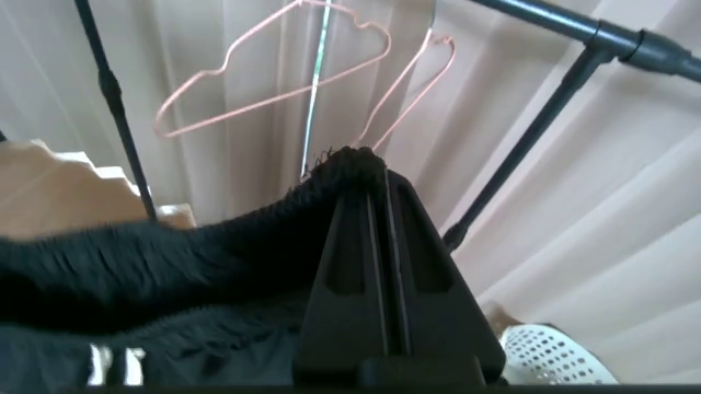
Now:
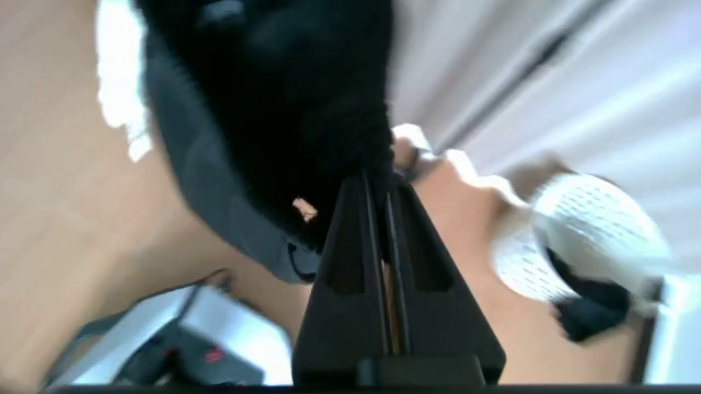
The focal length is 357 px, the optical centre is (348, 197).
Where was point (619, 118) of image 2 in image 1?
[539, 274]
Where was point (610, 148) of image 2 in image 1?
[542, 299]
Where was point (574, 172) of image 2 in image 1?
[522, 323]
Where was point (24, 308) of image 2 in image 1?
out of view
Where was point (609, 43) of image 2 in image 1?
[510, 217]
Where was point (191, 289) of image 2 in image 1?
out of view
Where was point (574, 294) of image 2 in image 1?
out of view
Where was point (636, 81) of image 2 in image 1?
[539, 247]
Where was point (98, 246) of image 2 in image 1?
out of view
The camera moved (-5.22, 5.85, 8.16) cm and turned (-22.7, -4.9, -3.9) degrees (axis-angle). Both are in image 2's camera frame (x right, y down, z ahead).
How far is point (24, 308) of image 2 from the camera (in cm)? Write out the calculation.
Match in image 1: out of view, so can't triangulate
Estimated depth ≈ 101.8 cm
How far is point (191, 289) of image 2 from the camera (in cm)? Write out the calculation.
Match in image 1: out of view, so can't triangulate
Estimated depth ≈ 87.1 cm
